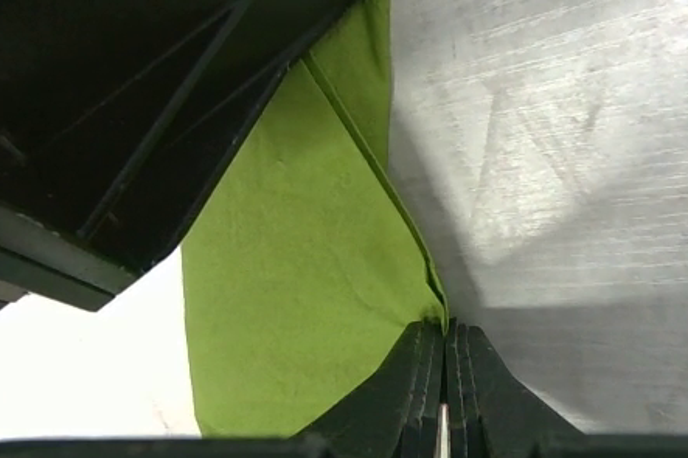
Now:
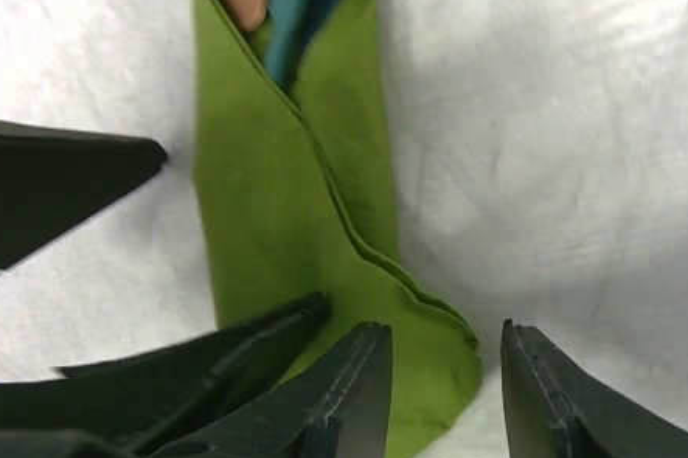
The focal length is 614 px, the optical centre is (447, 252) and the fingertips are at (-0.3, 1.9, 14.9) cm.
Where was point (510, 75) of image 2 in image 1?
[621, 3]
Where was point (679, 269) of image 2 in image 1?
out of view
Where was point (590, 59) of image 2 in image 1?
out of view
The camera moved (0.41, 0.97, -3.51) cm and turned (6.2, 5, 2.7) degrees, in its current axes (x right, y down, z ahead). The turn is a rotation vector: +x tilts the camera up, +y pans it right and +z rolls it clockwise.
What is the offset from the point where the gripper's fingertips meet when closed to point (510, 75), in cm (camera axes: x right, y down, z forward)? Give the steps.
Match in image 1: (621, 3)
Lens distortion: small
With the camera's turn undone = (621, 3) rotated by (-6.2, -5, -2.7) degrees = (549, 75)
Parallax in x = 549 - 510 = 39 px
Pixels from centre = 549 - 447 = 102 px
Depth = (focal length * move right - pixels from centre * move ahead) / parallax = (614 * 0.41 - 102 * (-3.51)) / 39 = (251.74 - (-358.02)) / 39 = 609.76 / 39 = 15.6 cm
Right of the camera = (x - centre x) * depth / focal length = (510 - 447) * 15.6 / 614 = 1.6 cm
Down from the camera = (y - centre y) * depth / focal length = (75 - 252) * 15.6 / 614 = -4.5 cm
Offset = (right, down, depth) - fingertips = (1.6, -4.5, 15.6) - (-0.3, 1.9, 14.9) = (1.9, -6.4, 0.7) cm
Between the fingers? no
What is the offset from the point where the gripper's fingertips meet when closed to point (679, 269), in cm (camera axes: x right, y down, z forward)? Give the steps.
Match in image 1: out of view, so can't triangulate
Depth by eye ~ 14.1 cm
Right of the camera = (x - centre x) * depth / focal length = (679 - 447) * 14.1 / 614 = 5.3 cm
Down from the camera = (y - centre y) * depth / focal length = (269 - 252) * 14.1 / 614 = 0.4 cm
Offset = (right, down, depth) - fingertips = (5.3, 0.4, 14.1) - (-0.3, 1.9, 14.9) = (5.6, -1.5, -0.8) cm
Between the fingers? no
